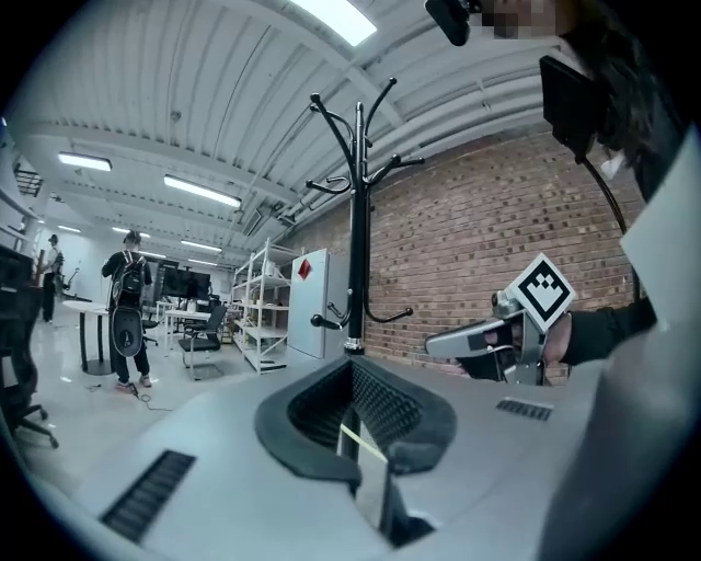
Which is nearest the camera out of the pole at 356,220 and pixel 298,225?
The pole at 356,220.
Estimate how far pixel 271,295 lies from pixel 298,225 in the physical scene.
About 1.62 meters.
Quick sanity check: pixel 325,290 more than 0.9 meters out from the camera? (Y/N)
Y.
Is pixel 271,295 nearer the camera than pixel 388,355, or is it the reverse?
Pixel 388,355.
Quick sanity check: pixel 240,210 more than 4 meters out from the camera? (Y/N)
N.
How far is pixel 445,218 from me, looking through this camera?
About 1.23 meters.
